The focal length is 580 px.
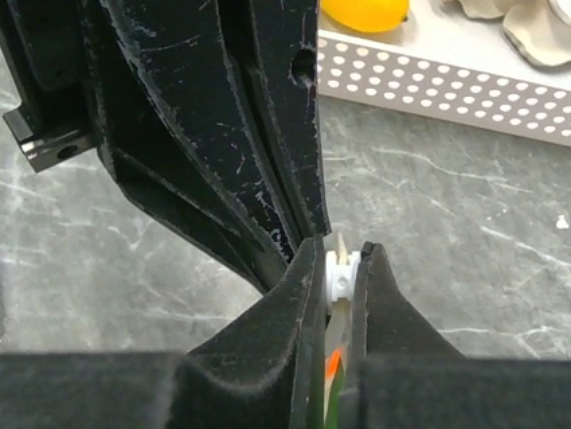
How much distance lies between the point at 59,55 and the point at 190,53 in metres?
0.031

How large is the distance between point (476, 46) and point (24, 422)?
1.717 ft

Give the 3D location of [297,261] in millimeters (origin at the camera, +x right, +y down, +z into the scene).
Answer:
(3, 10, 127)

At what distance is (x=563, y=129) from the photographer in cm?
43.8

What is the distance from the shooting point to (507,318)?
404 millimetres

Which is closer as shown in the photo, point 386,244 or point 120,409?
point 120,409

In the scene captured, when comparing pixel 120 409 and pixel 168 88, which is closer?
pixel 120 409

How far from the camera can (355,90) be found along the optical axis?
1.472 feet

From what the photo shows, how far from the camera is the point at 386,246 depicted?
1.379 feet

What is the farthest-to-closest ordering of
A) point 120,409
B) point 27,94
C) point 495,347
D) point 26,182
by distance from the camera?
1. point 26,182
2. point 495,347
3. point 27,94
4. point 120,409

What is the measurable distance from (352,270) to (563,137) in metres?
0.391

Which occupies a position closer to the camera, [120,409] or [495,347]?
[120,409]

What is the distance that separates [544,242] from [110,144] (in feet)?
1.202

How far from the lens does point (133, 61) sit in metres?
0.114

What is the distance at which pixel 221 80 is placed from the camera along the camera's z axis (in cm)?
12.6

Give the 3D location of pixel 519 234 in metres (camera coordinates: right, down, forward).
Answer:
(0.180, 0.016, 0.430)

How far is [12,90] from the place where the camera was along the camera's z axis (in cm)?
45.3

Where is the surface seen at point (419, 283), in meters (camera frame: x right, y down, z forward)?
(0.097, 0.049, 0.411)

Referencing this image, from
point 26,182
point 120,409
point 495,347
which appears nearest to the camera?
point 120,409

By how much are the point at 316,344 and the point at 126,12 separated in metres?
0.067

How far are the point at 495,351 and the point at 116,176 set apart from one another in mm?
312

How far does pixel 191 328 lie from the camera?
1.284 ft

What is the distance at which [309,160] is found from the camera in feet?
0.481
